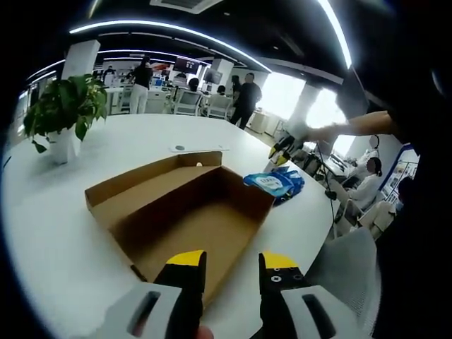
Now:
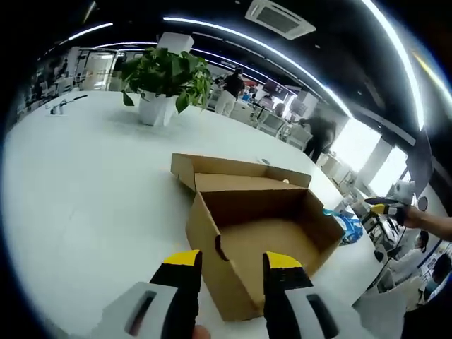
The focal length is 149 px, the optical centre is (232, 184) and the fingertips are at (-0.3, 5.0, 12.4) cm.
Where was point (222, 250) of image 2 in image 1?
[142, 275]
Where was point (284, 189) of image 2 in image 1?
[197, 177]
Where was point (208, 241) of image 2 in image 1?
[130, 270]
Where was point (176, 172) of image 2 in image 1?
[89, 209]
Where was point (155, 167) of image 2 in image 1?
[78, 207]
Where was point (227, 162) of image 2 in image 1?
[131, 173]
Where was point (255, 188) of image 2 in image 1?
[166, 190]
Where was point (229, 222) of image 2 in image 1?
[157, 232]
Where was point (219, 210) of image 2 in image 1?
[141, 227]
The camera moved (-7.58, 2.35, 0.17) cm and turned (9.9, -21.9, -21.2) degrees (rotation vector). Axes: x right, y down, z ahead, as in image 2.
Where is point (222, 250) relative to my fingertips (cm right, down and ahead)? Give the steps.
Match in image 1: (142, 275)
Lens distortion: too large to triangulate
Estimated depth ≈ 13.7 cm
Right of the camera ≈ -1.1 cm
Down from the camera ≈ 6.6 cm
Offset = (right, down, depth) - fingertips = (-1.1, 6.6, 13.7) - (-0.3, 5.0, 12.4) = (-0.8, 1.6, 1.3) cm
Would closing now pinch that exact spot? maybe
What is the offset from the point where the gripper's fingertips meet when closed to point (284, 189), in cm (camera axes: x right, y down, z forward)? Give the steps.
Match in image 1: (197, 177)
Lens distortion: too large to triangulate
Estimated depth ≈ 29.2 cm
Right of the camera ≈ 10.6 cm
Down from the camera ≈ 1.1 cm
Offset = (right, down, depth) - fingertips = (10.6, 1.1, 29.2) - (-0.3, 5.0, 12.4) = (10.9, -3.9, 16.8) cm
Would closing now pinch that exact spot? no
